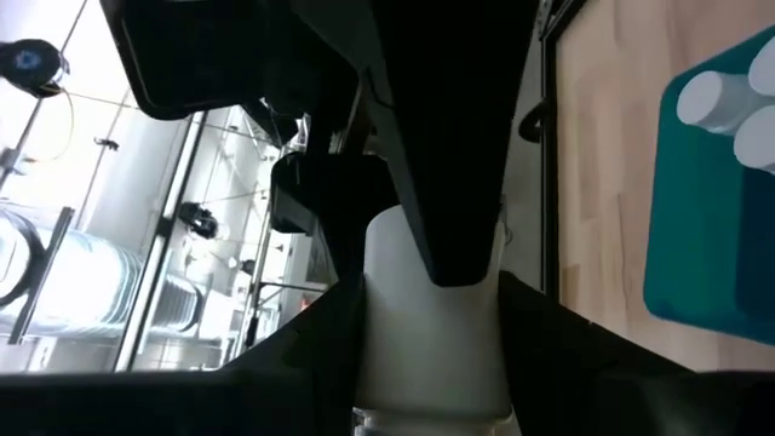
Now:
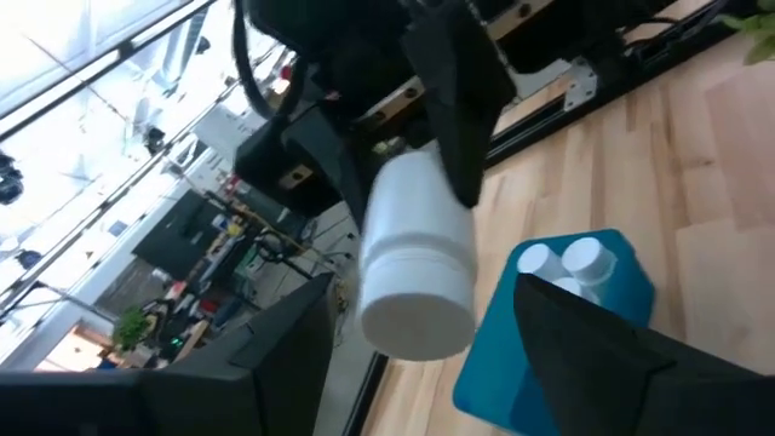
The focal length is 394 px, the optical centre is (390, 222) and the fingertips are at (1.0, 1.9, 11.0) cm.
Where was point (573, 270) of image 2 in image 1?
[771, 92]
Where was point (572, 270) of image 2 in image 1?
[770, 93]
